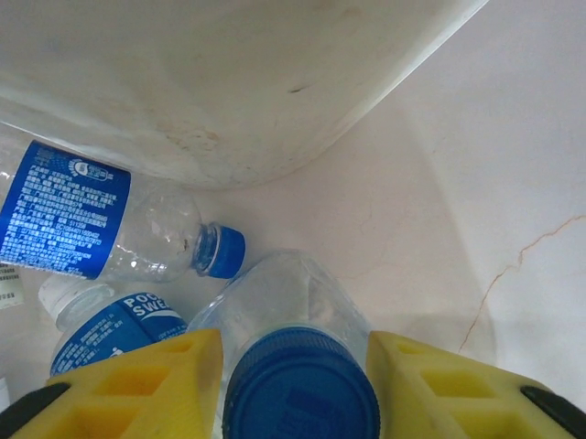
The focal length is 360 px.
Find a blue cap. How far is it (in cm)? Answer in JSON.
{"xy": [298, 386], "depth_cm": 6.9}
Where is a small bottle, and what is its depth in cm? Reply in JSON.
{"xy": [82, 217], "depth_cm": 14.8}
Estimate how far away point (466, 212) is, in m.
0.243
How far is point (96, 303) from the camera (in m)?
0.169
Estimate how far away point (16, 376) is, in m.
0.212
